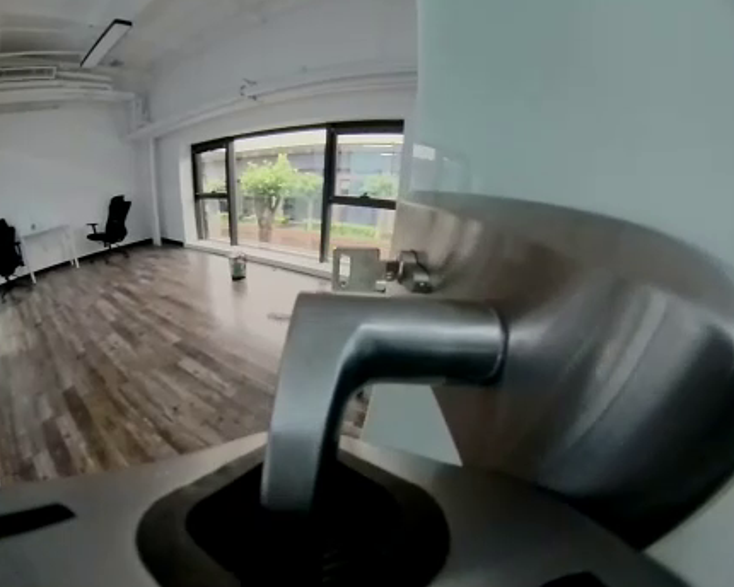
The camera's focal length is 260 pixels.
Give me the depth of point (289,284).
2867mm
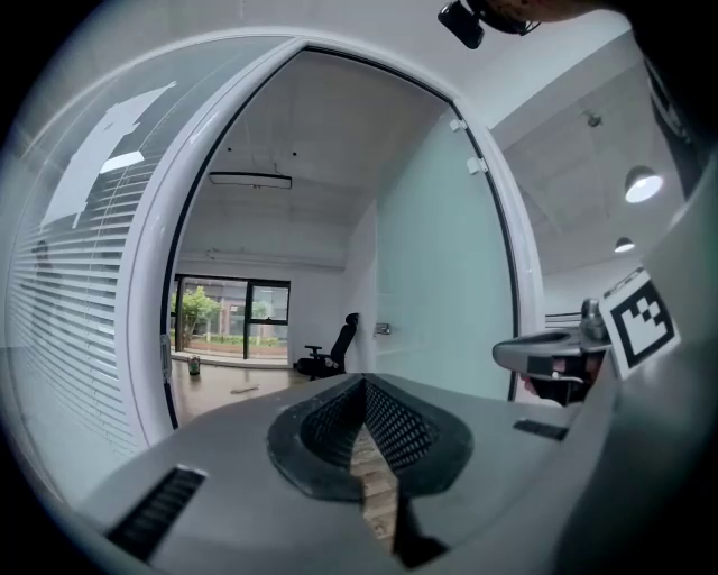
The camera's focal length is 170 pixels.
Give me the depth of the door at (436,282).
800mm
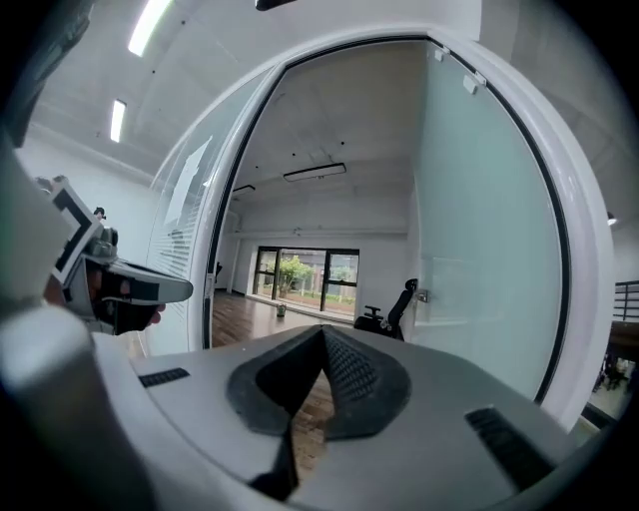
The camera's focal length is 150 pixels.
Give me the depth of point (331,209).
3916mm
